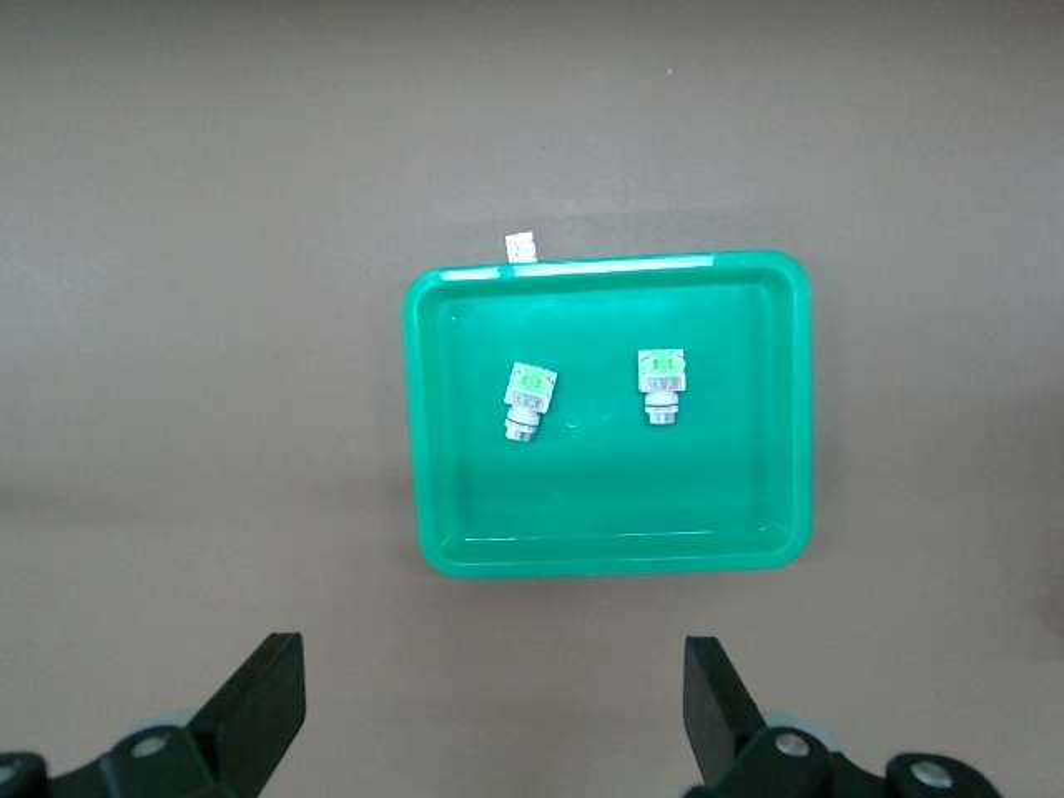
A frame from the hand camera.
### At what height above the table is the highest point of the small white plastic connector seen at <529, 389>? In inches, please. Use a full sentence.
Measured up from the table, the highest point of the small white plastic connector seen at <529, 389> is at 1.1 inches.

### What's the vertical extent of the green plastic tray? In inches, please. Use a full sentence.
The green plastic tray rises 1.2 inches from the table.

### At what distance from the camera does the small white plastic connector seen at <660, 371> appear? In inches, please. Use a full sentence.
The small white plastic connector seen at <660, 371> has a depth from the camera of 20.6 inches.

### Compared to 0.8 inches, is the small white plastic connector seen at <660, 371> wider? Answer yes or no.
yes

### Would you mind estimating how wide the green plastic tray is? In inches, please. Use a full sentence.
In reality, the green plastic tray is 12.9 inches wide.

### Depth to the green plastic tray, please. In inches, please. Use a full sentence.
The range from the camera to the green plastic tray is 22.3 inches.

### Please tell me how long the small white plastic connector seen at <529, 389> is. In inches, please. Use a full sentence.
In the real world, the longest dimension of the small white plastic connector seen at <529, 389> is about 2.5 inches.

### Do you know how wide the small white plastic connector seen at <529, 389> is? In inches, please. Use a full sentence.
From the image, the width of the small white plastic connector seen at <529, 389> is estimated at 1.5 inches.

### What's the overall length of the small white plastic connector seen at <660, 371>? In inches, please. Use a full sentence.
The longest measurement of the small white plastic connector seen at <660, 371> is around 2.4 inches.

